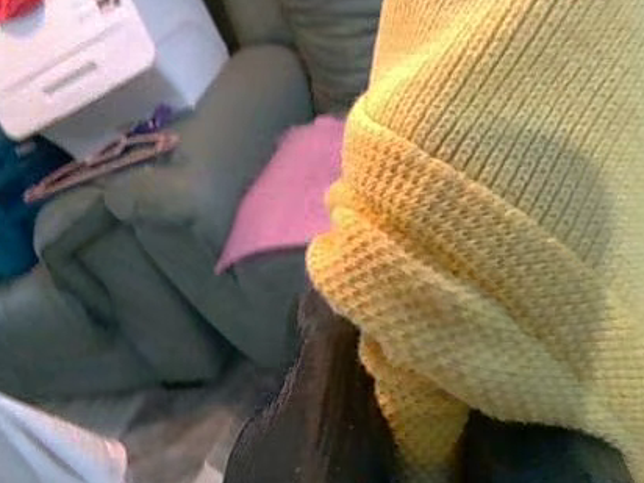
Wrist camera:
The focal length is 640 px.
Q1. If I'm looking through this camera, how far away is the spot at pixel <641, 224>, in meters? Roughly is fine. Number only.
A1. 0.07

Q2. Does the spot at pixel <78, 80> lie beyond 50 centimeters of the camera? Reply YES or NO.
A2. YES

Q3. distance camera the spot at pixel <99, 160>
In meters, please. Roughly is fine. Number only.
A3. 1.19

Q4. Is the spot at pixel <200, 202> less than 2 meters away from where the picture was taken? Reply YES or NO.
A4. YES

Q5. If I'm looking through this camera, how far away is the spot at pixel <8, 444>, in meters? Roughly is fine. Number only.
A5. 0.57

